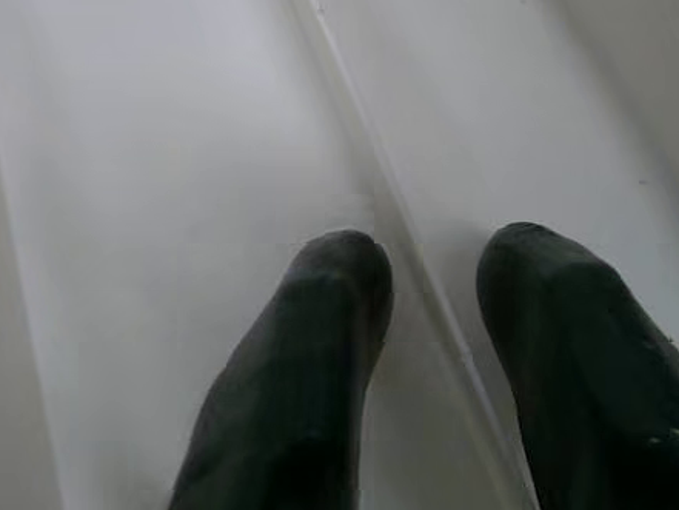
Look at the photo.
1. how far is it the spot at [625, 100] to the thin raised rib at [362, 111]
1. 8 cm 2. 5 cm
2
2. Say whether the thin raised rib at [362, 111] is located less than 9 cm from the camera that shot this.
1. No 2. Yes
1
3. How far back from the lens is the spot at [618, 233]?
1. 18 cm 2. 10 cm
2
4. Length of the straight line joining the spot at [527, 248] and the spot at [495, 0]?
1. 6 cm 2. 2 cm 3. 1 cm 4. 3 cm
1
5. Is the spot at [495, 0] nearer to the point the photo was taken from than the spot at [527, 248]?
1. No 2. Yes
1
6. Depth to the spot at [418, 73], please.
1. 12 cm 2. 6 cm
1
7. how far away is the spot at [387, 63] from the camera in this shot
1. 12 cm 2. 27 cm
1
